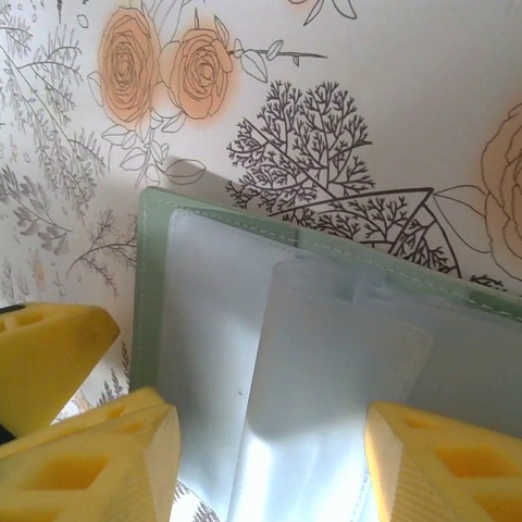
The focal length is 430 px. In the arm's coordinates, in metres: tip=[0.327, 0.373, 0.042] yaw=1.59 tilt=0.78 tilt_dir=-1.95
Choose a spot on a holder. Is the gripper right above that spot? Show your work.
Holder: at (150, 283)
Where the gripper would land: (318, 395)
Offset right in the image ≈ -0.080 m
Offset up in the image ≈ 0.018 m
Image right, in the arm's axes = (cos(yaw), sin(yaw)) = (cos(1.59), sin(1.59)) = (-0.019, 1.000)
Image up, in the arm's axes = (-sin(yaw), cos(yaw)) = (-1.000, -0.019)
Move = offset right * image right + offset up * image up = -0.080 * (-0.019, 1.000) + 0.018 * (-1.000, -0.019) = (-0.016, -0.080) m
Target = tip + move = (0.327, 0.373) + (-0.016, -0.080) = (0.311, 0.293) m
Distance to move = sqrt((-0.016)^2 + (-0.080)^2) = 0.082 m
Lined up (within 0.02 m)? 0.082 >= 0.02, so no
